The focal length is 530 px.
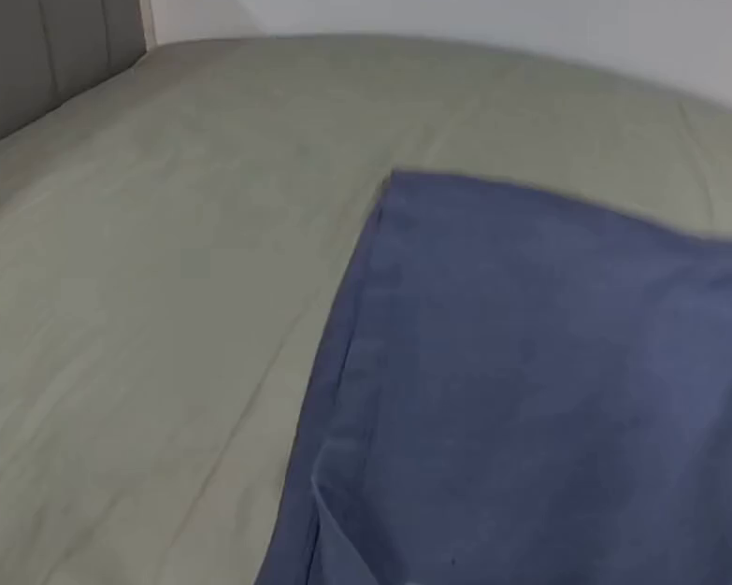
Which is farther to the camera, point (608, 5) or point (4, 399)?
point (608, 5)

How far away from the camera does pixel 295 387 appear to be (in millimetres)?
246

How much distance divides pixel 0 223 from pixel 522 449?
45.3 cm

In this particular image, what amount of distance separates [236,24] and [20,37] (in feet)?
1.513

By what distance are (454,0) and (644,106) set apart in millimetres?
413

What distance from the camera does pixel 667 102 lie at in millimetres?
753

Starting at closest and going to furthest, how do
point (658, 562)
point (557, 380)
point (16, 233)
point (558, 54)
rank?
point (658, 562) → point (557, 380) → point (16, 233) → point (558, 54)

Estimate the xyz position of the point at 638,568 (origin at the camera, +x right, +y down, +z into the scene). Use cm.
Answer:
(10.1, 9.7, 15.9)

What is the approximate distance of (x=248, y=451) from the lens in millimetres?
216

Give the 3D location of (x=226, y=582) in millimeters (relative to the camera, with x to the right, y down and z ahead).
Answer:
(-52, 102, 167)

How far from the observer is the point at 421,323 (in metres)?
0.271

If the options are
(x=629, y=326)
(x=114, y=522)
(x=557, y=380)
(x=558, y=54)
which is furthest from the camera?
(x=558, y=54)

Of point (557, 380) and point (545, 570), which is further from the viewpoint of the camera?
point (557, 380)

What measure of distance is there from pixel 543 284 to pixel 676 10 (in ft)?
2.929

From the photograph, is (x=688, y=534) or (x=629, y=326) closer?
(x=688, y=534)

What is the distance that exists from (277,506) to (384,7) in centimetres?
98.0

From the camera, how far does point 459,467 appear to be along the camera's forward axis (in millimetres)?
200

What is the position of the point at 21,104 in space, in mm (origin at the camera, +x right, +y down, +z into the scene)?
(-490, -303, 655)

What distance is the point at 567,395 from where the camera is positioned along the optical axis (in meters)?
0.230

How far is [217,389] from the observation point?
0.801 feet

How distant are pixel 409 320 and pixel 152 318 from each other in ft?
0.469

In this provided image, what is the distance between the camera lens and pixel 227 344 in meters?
0.269

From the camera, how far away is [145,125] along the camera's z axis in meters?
0.561
